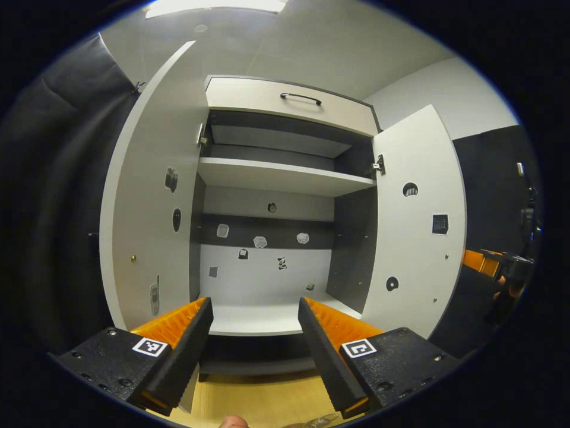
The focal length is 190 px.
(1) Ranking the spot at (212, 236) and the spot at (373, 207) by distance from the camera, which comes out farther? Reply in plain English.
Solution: Of the spot at (212, 236) and the spot at (373, 207), the one sitting further away is the spot at (212, 236).
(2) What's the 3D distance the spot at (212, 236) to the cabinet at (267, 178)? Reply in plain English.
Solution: distance from the spot at (212, 236) to the cabinet at (267, 178) is roughly 290 mm
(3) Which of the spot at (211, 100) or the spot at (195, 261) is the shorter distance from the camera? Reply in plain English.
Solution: Comparing how far the spot at (211, 100) and the spot at (195, 261) are from the camera, the nearer is the spot at (211, 100).
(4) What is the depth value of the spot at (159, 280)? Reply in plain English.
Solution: The spot at (159, 280) lies at roughly 184 mm from the camera.
